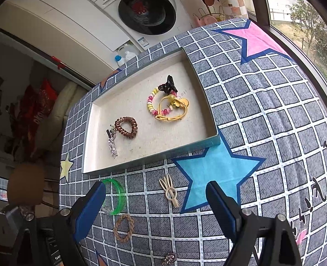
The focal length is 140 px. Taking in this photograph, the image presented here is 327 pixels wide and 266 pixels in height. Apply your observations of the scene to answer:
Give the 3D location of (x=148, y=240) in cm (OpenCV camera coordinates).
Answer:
(-2.2, 17.8, 18.3)

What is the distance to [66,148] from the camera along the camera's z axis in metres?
0.442

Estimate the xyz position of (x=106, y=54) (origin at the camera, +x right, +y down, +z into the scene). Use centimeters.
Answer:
(-52.8, -77.3, 111.6)

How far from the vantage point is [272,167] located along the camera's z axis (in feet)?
0.466

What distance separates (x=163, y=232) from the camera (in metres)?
0.179

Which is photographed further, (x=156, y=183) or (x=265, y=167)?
(x=156, y=183)

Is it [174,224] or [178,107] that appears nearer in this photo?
[174,224]

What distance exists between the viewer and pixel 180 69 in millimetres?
278

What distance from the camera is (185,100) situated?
0.235 meters

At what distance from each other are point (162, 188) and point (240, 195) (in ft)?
0.385

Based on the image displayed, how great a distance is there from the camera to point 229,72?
22.1 centimetres

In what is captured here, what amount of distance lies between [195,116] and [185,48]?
0.197 m

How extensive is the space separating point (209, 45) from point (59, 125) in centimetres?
126.8

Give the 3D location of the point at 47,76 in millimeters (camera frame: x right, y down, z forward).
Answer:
(-1320, -706, 1099)

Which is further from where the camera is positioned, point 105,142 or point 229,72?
point 105,142

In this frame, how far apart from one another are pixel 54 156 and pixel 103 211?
1853 millimetres

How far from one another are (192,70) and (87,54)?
3.497 feet

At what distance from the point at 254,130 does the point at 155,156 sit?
0.496ft

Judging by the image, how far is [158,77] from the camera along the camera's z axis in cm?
30.3

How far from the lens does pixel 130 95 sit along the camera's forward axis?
12.88 inches

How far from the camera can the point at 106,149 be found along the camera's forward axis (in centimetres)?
30.5

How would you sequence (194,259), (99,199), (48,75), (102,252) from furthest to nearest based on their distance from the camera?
(48,75) > (102,252) > (194,259) > (99,199)

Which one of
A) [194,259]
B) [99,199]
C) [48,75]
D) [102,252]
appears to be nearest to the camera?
[99,199]
